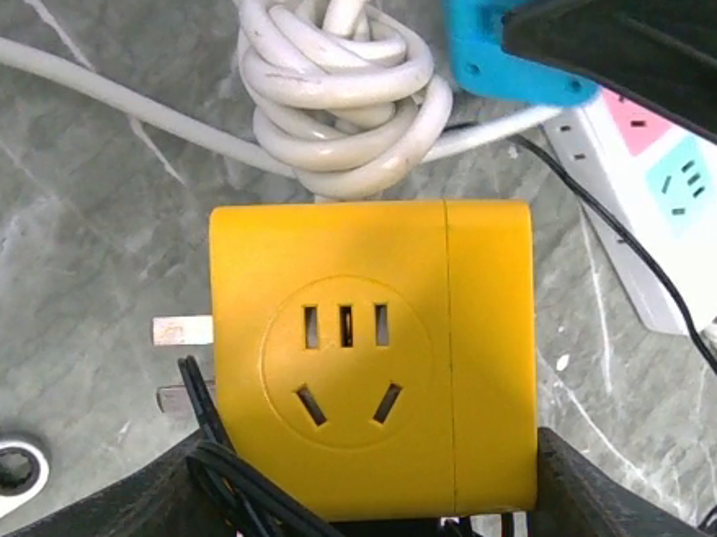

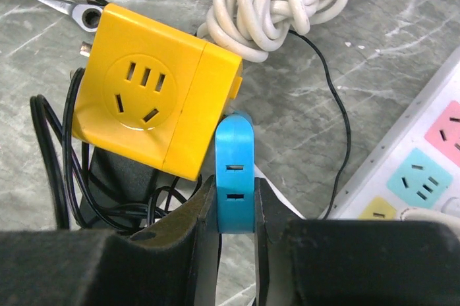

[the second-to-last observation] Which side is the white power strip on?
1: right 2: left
1: right
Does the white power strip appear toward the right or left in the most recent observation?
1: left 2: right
2: right
